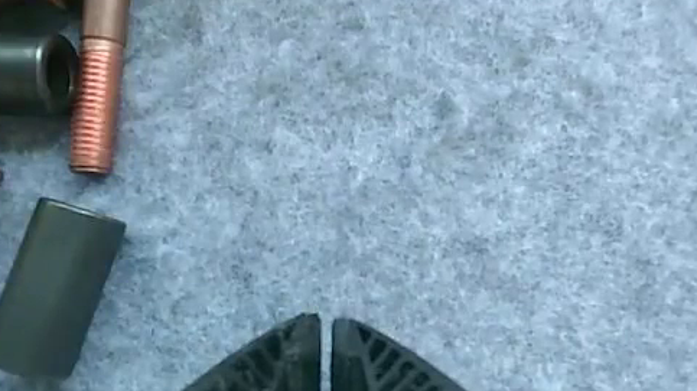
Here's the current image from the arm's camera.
Query: Pushing it away from the image centre, which direction does the bolt at x=104, y=12 go: left or right?
Result: left
Query: Cutting away the image from the top down, is the sleeve at x=55, y=286 gone before the bolt at x=104, y=12?
Result: no
